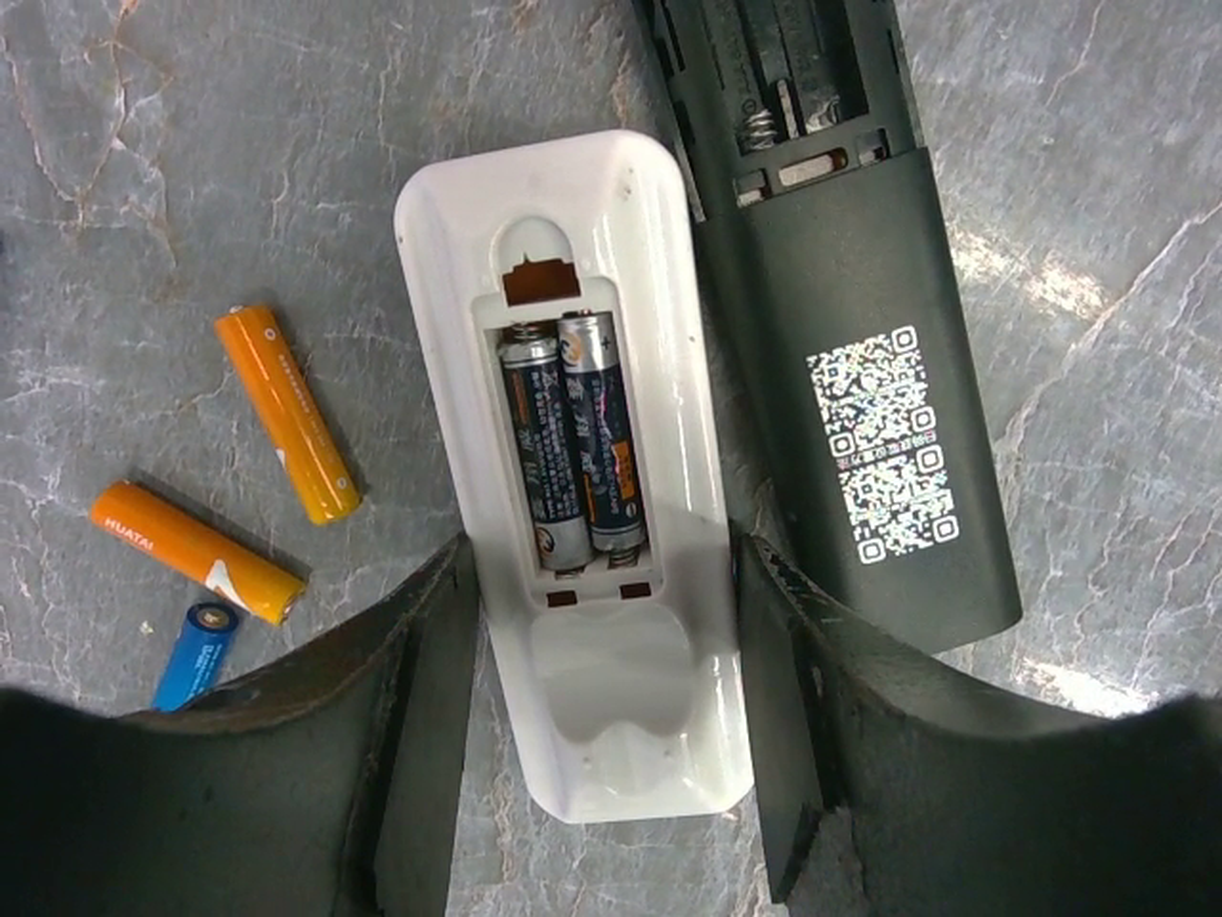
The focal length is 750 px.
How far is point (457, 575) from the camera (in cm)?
12.5
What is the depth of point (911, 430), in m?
0.130
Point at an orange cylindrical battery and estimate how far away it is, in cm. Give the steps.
Location: (134, 514)
Edges: (101, 495), (289, 605)
Size in pixels = sqrt((289 - 101)^2 + (605 - 495)^2) = 218 px
Real size ≈ 4.2 cm
Depth = focal length * real size / size in pixels = 750 * 4.2 / 218 = 14.4 cm
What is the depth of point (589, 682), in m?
0.141
